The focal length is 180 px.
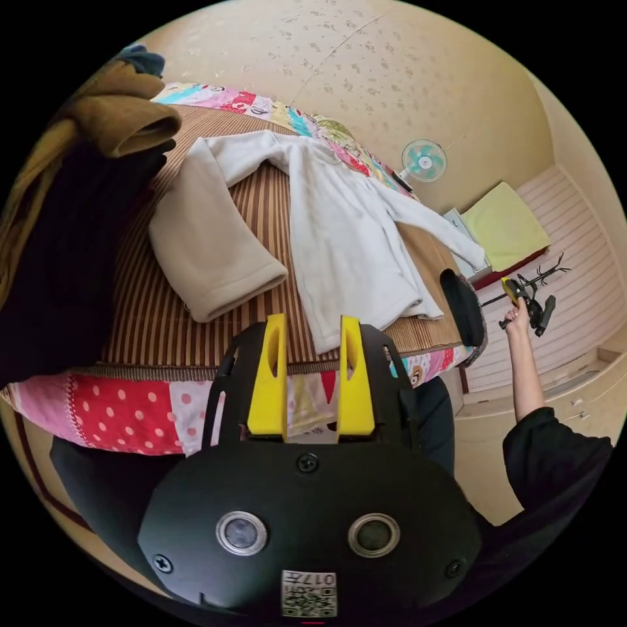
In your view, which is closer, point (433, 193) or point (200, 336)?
point (200, 336)

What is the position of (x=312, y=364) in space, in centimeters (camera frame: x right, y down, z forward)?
(-0.3, 4.8, 19.2)

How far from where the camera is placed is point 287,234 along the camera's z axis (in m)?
0.25

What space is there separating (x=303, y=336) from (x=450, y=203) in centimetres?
245.5

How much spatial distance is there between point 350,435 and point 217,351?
0.13 metres

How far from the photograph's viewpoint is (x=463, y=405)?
1871 millimetres

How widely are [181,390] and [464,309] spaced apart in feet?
2.75

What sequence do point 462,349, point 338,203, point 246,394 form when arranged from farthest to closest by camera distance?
1. point 462,349
2. point 338,203
3. point 246,394

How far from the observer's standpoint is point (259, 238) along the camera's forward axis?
218 millimetres

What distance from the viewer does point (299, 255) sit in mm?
229

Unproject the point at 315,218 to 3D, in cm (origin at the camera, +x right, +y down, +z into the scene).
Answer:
(-0.1, -16.6, 27.7)

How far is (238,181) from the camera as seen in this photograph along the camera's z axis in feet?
0.76

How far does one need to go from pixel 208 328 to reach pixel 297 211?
21.3 cm

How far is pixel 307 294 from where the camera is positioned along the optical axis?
0.21m

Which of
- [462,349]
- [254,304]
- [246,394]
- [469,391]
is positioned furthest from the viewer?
[469,391]

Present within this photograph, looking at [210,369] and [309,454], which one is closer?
[309,454]

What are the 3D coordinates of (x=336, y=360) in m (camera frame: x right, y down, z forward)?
(0.024, 0.047, 0.208)

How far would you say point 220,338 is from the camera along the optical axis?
15.1 centimetres

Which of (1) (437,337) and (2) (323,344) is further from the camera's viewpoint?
(1) (437,337)

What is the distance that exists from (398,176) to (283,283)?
158.6 centimetres

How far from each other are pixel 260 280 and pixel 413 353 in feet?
0.97

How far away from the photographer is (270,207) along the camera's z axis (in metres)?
0.25

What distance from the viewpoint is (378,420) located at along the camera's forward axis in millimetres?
64
